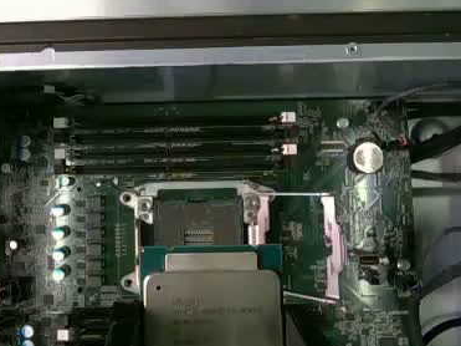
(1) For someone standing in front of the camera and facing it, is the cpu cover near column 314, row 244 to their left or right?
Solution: Left
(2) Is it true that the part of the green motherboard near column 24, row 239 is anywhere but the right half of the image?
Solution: Yes
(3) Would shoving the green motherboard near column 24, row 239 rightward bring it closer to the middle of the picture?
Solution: Yes
